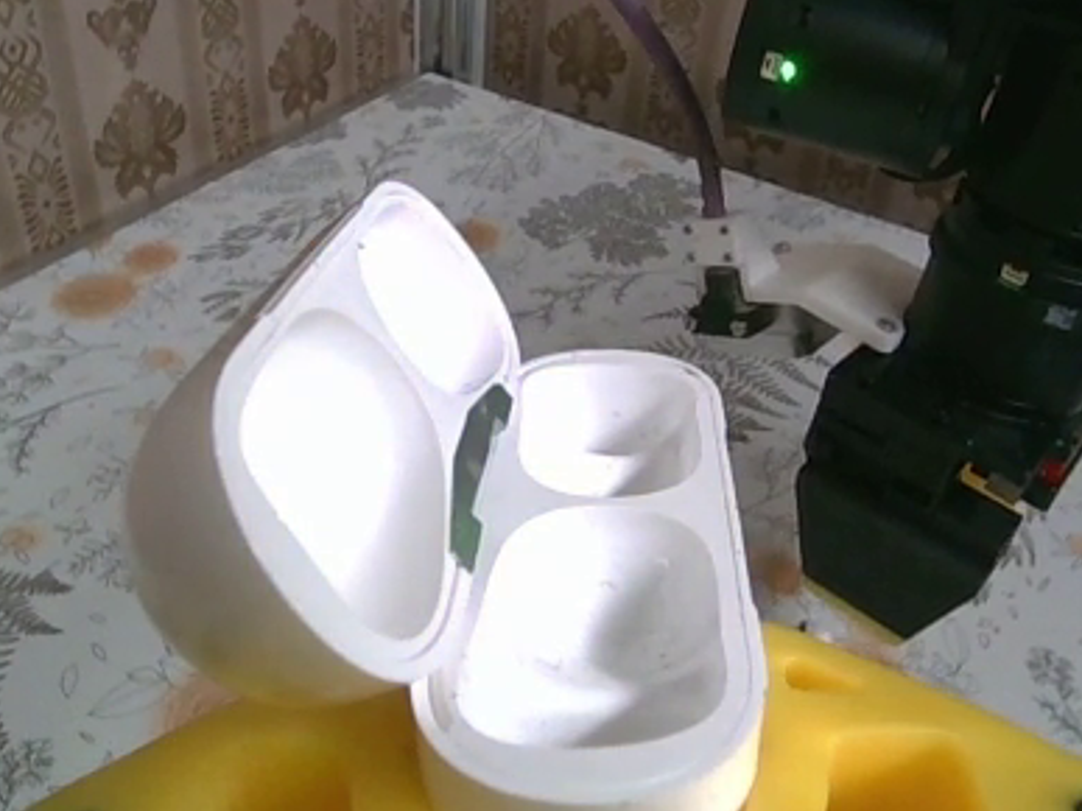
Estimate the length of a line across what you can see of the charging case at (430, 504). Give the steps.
Actual span ≈ 3.9 cm
Edge pixels: (229, 335), (751, 775)
Apparent span = √((751 − 229)² + (775 − 335)²) = 683 px
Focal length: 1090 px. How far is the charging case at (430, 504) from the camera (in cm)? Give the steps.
Distance from the camera = focal length × actual span ÷ apparent span = 1090 × 3.9 ÷ 683 = 6.2 cm
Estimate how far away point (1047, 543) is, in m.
0.458
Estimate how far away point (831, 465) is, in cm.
32.7
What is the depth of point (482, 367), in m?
0.098
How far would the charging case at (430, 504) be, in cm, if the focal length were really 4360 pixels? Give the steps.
Distance from the camera = focal length × actual span ÷ apparent span = 4360 × 3.9 ÷ 683 = 24.9 cm
